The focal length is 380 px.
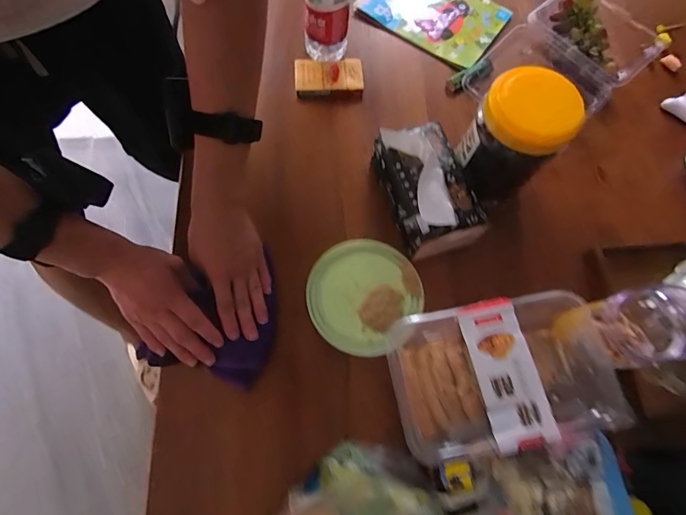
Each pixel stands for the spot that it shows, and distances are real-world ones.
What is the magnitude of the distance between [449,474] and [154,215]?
37.93 inches

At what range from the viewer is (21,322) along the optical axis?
892mm

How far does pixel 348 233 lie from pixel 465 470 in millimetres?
291

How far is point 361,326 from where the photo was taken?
0.45 metres

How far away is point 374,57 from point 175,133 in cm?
34.4

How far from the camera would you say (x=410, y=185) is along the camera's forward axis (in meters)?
0.46

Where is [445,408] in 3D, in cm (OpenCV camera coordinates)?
(9.8, 14.6, 36.6)

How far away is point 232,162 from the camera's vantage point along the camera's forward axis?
1.315ft

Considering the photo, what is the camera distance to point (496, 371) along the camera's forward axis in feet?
1.19

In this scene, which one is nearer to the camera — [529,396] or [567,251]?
[529,396]

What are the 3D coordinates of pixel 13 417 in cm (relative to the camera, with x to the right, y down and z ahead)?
(-73.8, 35.9, 82.7)

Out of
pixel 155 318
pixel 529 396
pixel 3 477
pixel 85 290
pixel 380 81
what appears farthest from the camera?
pixel 3 477

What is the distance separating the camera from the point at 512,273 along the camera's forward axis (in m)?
0.49

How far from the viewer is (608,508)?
0.34 metres

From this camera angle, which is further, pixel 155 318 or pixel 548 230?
pixel 548 230

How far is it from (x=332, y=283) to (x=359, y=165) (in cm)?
17.3

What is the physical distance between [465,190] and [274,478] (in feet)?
1.25

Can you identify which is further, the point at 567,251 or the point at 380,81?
the point at 380,81

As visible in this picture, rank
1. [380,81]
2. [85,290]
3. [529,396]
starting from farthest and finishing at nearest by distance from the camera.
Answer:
[85,290]
[380,81]
[529,396]

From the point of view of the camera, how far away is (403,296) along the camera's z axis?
468 millimetres

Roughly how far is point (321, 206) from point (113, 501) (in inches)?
30.40

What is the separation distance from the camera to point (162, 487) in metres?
0.39

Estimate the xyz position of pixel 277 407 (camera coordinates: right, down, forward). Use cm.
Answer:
(-7.2, 16.7, 41.6)
